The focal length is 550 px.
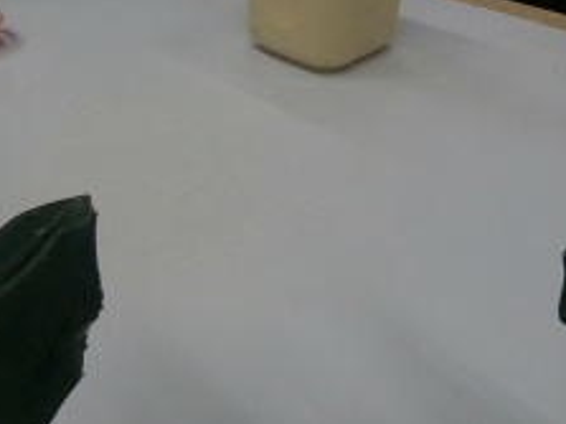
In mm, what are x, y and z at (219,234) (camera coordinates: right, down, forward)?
(-27, 10, 232)

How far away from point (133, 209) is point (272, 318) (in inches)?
3.43

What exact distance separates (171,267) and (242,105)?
133 millimetres

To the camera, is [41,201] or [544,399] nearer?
[544,399]

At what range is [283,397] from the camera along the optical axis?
0.572 feet

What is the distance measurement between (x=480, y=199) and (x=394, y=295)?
76 millimetres

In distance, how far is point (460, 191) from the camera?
0.26 meters

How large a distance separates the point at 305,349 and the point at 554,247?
116 mm

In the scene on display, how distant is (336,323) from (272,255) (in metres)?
0.04

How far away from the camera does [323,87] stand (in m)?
0.34

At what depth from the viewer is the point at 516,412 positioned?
172mm

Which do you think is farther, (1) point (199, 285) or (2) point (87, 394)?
(1) point (199, 285)

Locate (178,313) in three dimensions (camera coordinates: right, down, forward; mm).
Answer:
(-38, 37, 200)

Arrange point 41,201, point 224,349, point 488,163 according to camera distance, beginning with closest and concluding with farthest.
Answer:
point 224,349 < point 41,201 < point 488,163

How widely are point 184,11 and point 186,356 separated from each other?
1.065 feet

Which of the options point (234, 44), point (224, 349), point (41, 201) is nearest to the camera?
point (224, 349)

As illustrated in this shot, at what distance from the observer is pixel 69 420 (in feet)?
0.55

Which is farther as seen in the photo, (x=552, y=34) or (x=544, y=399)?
(x=552, y=34)

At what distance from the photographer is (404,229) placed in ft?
0.78

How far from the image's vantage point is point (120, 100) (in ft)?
1.05

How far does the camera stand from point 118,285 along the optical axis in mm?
209

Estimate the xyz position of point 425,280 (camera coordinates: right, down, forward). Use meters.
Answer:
(0.054, 0.026, 0.214)

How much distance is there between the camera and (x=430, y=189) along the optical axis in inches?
10.17
